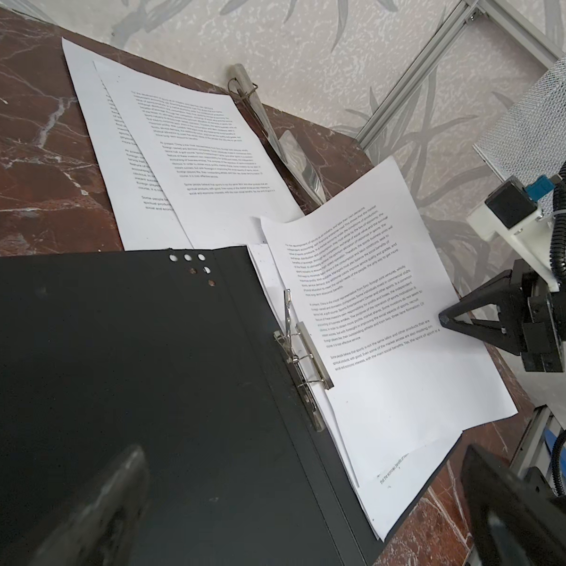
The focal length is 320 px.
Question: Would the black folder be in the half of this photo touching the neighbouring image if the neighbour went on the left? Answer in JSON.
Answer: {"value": "yes"}

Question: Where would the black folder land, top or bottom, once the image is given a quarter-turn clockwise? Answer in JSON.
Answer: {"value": "top"}

